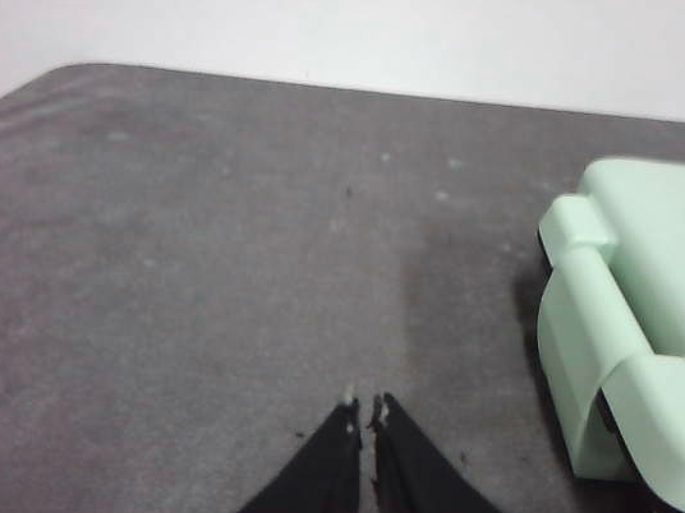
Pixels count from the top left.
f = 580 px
Operator: Report the depth value at pixel (128, 56).
(1) 68.4 cm (2) 31.8 cm
Robot: (1)
Operator: Is pixel (366, 138) nearer than 40 cm to the camera or not?
(1) Yes (2) No
Robot: (2)
Operator: Find the distance between pixel (610, 249) and the camera.
(1) 13.5 cm (2) 51.8 cm (3) 101.7 cm (4) 26.4 cm
Robot: (4)
Operator: Can you tell if pixel (612, 260) is closer to the camera than pixel (394, 410)?
(1) No (2) Yes
Robot: (1)
